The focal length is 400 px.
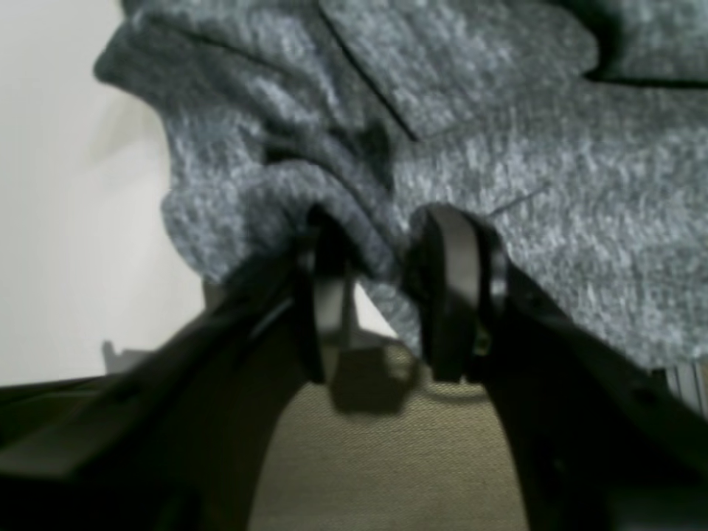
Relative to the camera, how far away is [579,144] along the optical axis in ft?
0.364

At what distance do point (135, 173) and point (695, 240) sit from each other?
16.9cm

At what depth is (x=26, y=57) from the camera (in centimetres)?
13.2

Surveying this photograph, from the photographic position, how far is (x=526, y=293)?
82 millimetres

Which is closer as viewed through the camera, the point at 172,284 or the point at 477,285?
the point at 477,285

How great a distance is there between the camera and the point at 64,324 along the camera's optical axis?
148 millimetres

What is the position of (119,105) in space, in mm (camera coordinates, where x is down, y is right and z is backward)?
(-48, -69, -128)

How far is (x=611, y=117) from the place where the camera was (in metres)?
0.110

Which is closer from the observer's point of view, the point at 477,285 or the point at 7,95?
the point at 477,285

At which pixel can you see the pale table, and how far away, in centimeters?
[14, 185], 14.2 centimeters

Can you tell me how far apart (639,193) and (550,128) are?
3.3 centimetres

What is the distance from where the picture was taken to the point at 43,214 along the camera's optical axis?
0.141 metres

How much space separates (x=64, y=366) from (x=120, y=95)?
9.5cm

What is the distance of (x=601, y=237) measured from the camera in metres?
0.112

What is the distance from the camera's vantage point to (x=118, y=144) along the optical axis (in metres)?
0.130

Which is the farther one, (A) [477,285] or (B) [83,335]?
(B) [83,335]

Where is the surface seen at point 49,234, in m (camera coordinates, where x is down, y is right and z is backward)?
(-0.010, -0.099, -0.142)

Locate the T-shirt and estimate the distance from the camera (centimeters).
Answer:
(580, 185), 11.2 centimeters

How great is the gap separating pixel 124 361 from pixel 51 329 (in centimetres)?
3.0
